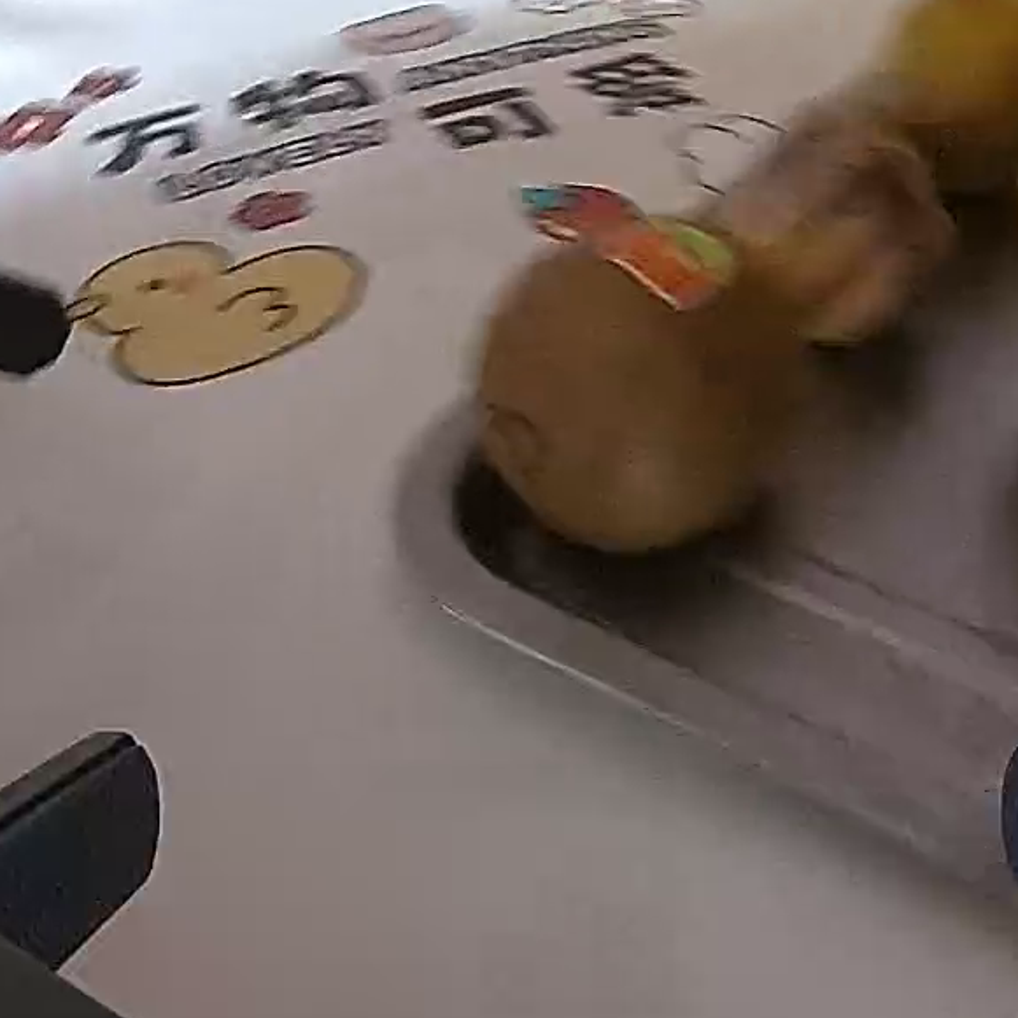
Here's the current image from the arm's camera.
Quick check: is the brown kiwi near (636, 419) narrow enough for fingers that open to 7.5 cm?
yes
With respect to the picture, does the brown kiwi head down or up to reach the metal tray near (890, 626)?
down
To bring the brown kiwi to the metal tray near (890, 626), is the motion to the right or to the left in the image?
right
